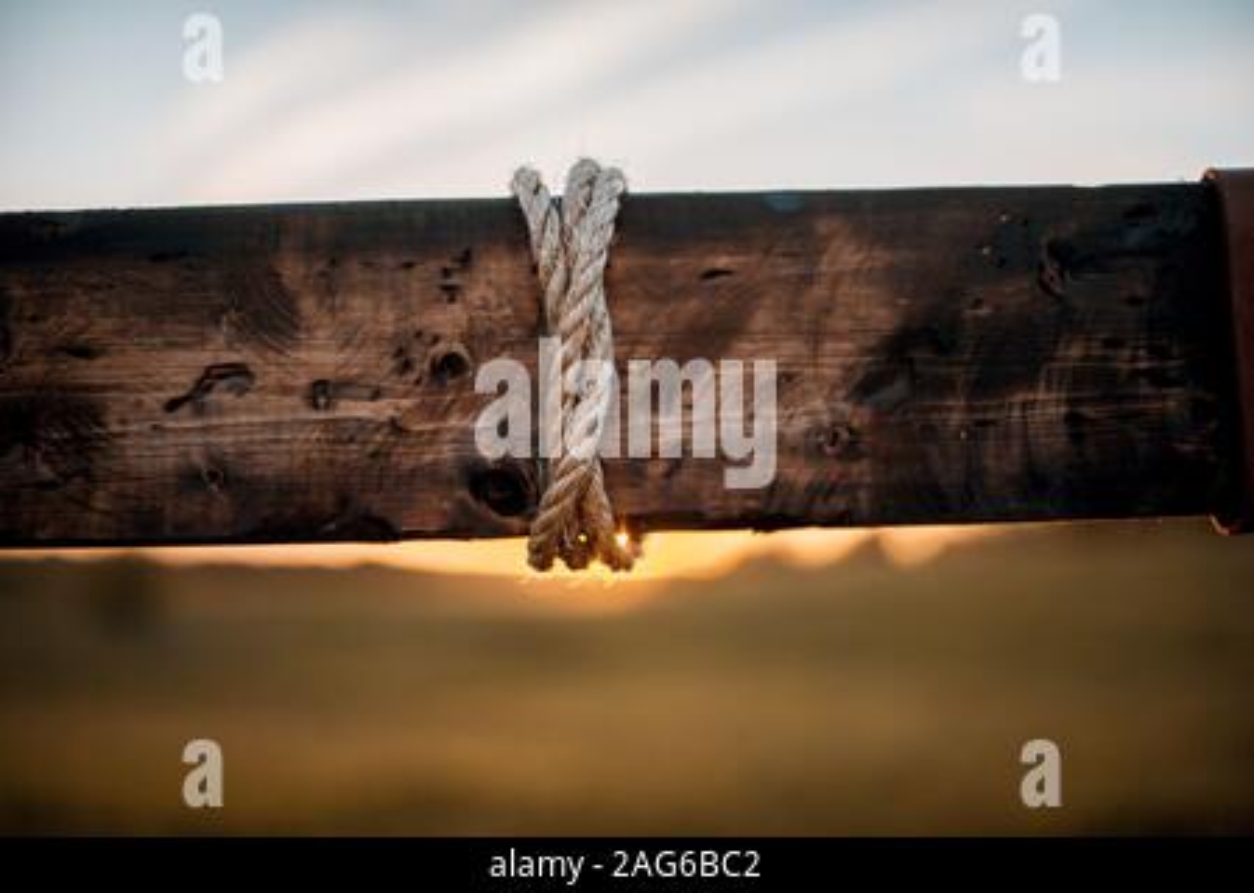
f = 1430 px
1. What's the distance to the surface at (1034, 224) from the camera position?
Roughly 25.6 inches.
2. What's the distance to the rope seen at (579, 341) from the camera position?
Roughly 24.8 inches.
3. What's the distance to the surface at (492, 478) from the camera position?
Roughly 25.3 inches.
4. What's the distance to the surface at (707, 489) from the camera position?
Roughly 25.2 inches.
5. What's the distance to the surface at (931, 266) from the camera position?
Roughly 25.6 inches.
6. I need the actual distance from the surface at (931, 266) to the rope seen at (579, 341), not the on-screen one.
It comes to 6.5 inches.
